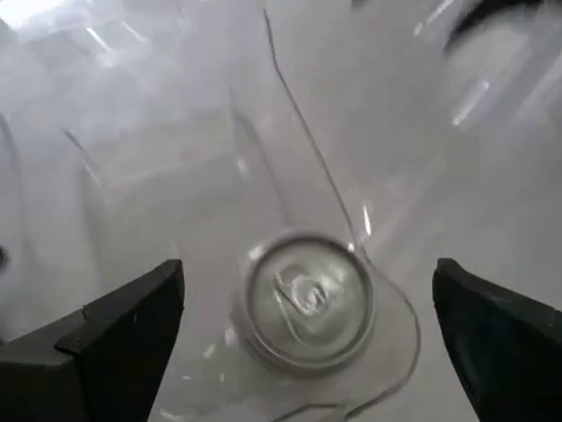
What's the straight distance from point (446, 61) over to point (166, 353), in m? 0.389 m
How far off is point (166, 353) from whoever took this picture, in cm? I'd say 9.3 cm.
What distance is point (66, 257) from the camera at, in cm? It's roughly 28.1 cm from the lens.
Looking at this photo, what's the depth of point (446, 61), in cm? I'd say 37.8 cm.
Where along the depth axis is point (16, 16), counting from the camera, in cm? Close to 35.2 cm.
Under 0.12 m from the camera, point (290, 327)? no
